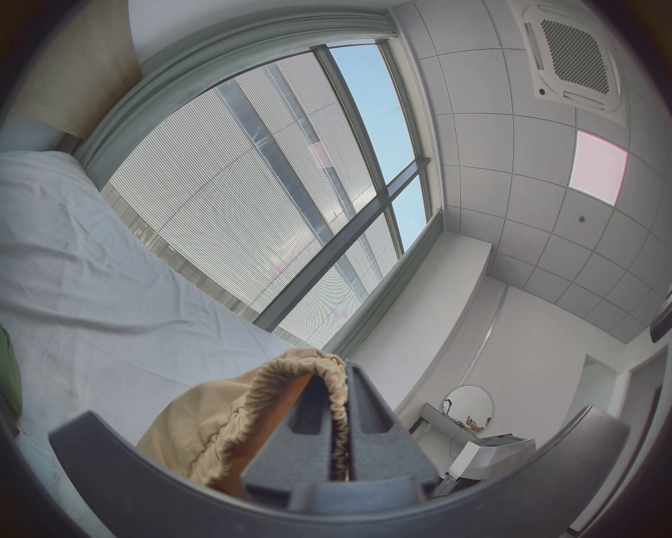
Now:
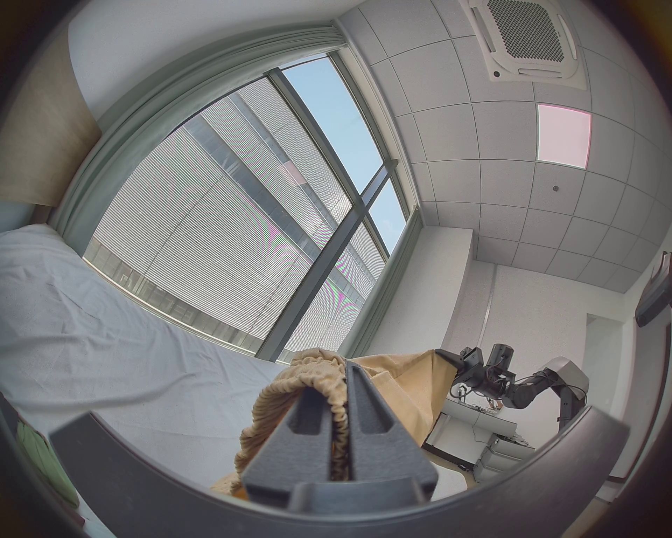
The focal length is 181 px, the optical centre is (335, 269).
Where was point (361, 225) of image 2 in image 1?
[381, 216]
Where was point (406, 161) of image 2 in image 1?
[438, 161]
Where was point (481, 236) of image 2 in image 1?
[499, 253]
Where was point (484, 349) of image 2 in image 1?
[478, 369]
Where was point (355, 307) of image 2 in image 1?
[357, 299]
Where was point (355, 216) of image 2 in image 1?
[377, 207]
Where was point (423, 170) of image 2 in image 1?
[451, 175]
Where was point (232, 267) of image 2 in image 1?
[246, 236]
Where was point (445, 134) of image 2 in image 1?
[479, 142]
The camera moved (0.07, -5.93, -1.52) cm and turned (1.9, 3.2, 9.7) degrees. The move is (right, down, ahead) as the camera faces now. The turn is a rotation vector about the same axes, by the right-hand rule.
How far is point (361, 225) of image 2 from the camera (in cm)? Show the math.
In image 1: (381, 216)
Lens distortion: small
Corrected for the turn = (381, 216) rotated by (-1.9, -3.2, -9.7) degrees = (361, 217)
Disparity in y = 217 − 225 = -8 px, too small to triangulate
Depth by eye ≈ 188.9 cm
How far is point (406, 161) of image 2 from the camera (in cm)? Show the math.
In image 1: (438, 161)
Lens distortion: too large to triangulate
Depth by eye ≈ 192.4 cm
